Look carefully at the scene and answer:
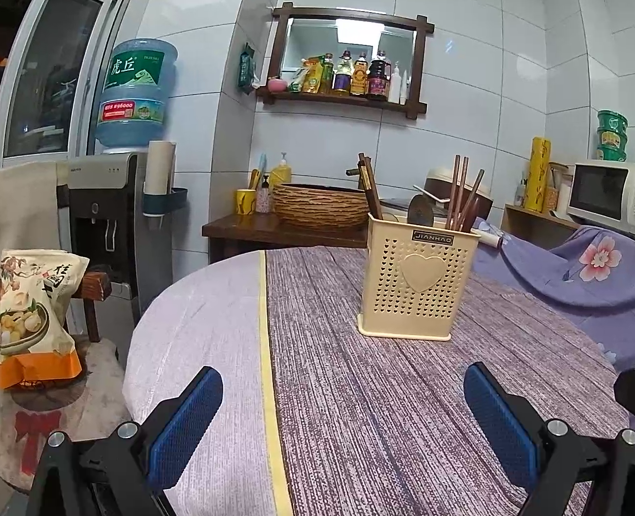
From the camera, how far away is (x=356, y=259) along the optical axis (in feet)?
2.39

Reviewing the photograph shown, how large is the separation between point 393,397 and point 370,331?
5.01 inches

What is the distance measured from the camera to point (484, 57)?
3.613ft

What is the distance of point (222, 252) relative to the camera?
3.579 ft

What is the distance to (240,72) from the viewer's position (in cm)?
100.1

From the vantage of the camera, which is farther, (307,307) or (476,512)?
(307,307)

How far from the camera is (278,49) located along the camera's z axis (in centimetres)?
119.1

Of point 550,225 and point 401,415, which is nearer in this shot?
point 401,415

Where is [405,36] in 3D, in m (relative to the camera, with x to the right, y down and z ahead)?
(0.396, -1.104, 1.138)

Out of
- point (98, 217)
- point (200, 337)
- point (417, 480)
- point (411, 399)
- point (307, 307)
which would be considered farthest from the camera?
point (98, 217)

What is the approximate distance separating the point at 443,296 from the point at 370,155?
109.2 centimetres

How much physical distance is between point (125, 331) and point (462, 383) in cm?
103.4

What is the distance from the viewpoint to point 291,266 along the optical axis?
2.021 feet

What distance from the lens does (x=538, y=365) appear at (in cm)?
31.3

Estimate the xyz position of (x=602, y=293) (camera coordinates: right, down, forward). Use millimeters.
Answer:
(774, 81, 539)

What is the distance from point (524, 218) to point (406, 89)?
86.3 cm

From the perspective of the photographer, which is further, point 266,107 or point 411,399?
point 266,107

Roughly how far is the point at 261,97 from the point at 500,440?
4.942ft

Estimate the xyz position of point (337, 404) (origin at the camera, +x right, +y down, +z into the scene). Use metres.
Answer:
(0.017, 0.136, 0.257)

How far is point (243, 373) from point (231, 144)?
1060 millimetres

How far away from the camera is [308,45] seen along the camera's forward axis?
1.21 meters

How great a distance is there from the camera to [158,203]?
2.724 feet

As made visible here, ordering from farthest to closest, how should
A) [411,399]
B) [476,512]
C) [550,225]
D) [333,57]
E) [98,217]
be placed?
1. [333,57]
2. [550,225]
3. [98,217]
4. [411,399]
5. [476,512]
